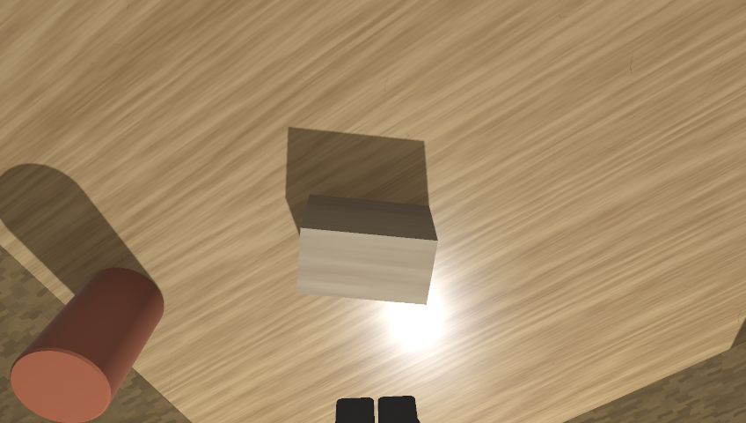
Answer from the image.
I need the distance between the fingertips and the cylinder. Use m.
0.159
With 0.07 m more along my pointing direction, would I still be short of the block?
Yep.
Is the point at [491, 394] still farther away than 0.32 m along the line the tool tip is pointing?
Nope.
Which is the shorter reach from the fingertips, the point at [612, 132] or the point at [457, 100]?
point at [457, 100]
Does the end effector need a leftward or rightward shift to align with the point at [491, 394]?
right
